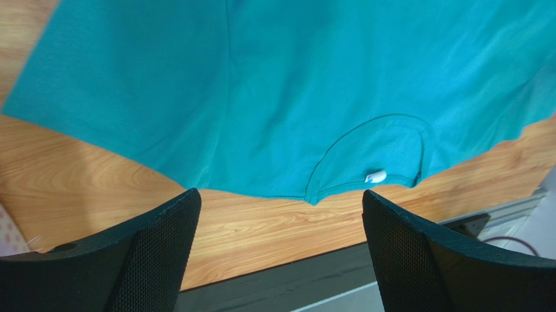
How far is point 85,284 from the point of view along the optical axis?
0.062m

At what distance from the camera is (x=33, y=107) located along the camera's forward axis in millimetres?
172

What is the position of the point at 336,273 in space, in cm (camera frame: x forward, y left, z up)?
(43.6, -8.5, -17.8)

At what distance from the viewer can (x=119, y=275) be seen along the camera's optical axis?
0.075 meters

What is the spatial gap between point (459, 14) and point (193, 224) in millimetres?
299

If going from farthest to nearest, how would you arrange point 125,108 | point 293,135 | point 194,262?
point 194,262, point 293,135, point 125,108

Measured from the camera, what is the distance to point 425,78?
0.292 meters

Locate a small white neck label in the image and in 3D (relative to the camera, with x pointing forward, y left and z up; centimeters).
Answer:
(375, 176), at (34.6, -11.5, -2.2)

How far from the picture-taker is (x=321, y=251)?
39.4 centimetres

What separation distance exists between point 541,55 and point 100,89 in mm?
479

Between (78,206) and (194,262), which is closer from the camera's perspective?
(78,206)

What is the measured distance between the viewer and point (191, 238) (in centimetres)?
13.4

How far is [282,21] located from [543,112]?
1.514ft

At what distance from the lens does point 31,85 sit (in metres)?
0.166

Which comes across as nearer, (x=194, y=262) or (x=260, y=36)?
(x=260, y=36)

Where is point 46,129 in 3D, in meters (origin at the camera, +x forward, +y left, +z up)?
(0.182, 0.154, 0.019)

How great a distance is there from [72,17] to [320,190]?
25.8 centimetres

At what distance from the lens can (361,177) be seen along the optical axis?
0.339m
